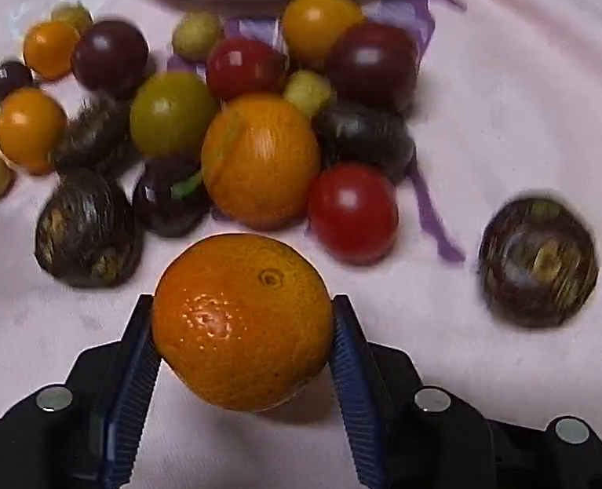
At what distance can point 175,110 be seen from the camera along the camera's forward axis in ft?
0.57

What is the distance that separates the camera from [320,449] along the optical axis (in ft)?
0.44

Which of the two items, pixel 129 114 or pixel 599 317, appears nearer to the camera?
pixel 599 317

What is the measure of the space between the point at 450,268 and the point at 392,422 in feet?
0.30

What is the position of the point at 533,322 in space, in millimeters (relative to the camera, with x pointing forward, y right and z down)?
(137, 72, 25)

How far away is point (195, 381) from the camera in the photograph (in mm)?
101

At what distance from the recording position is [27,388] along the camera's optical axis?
150 millimetres

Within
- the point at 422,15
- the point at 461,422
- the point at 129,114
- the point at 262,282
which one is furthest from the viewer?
the point at 422,15

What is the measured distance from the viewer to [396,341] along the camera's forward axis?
14.8cm

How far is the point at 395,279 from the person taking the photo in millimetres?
159

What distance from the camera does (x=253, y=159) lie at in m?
0.15

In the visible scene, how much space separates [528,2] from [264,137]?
0.17 metres

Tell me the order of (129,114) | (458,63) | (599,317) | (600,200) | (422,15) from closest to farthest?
1. (599,317)
2. (600,200)
3. (129,114)
4. (458,63)
5. (422,15)

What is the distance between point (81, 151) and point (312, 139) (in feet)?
0.31

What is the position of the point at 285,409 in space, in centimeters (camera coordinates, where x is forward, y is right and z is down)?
(14.1, -0.4, 5.0)

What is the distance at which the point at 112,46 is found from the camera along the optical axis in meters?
0.20

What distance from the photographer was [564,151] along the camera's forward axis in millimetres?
173

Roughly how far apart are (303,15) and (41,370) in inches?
7.18

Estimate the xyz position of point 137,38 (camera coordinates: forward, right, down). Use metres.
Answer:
(0.208, -0.078, -0.098)

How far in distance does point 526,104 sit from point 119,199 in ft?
0.56

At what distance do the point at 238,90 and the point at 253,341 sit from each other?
4.17 inches

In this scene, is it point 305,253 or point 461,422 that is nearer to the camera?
point 461,422

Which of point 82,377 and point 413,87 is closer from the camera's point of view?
point 82,377
